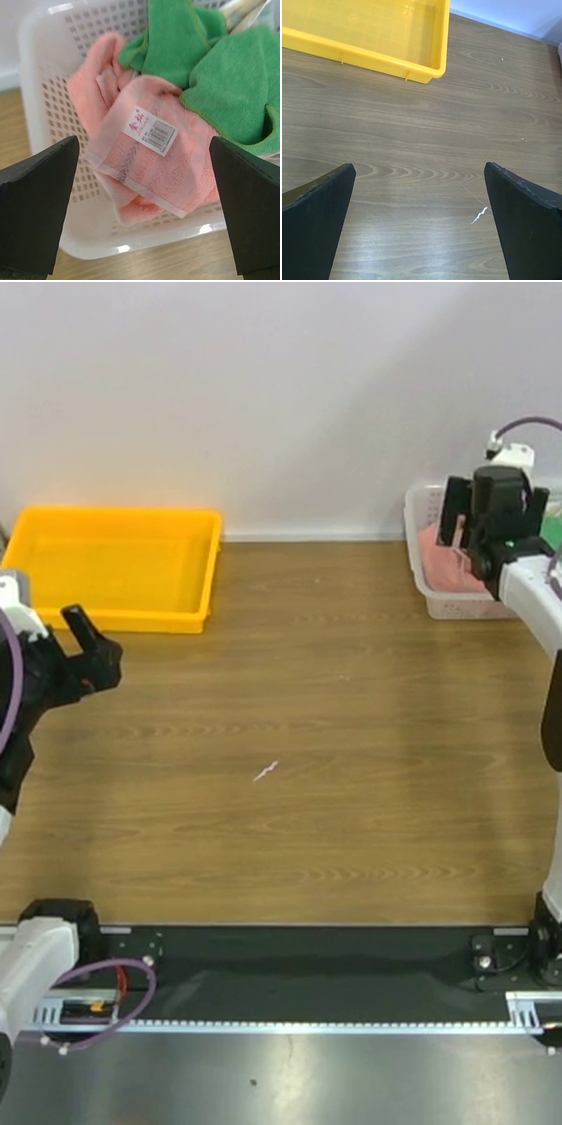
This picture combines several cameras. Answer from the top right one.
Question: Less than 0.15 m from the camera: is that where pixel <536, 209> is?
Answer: yes

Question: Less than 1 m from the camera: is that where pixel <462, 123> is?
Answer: yes

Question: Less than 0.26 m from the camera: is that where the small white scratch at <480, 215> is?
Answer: no

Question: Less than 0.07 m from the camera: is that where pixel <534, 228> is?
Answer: no

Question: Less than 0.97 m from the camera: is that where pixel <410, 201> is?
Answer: yes

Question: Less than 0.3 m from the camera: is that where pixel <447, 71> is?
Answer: no

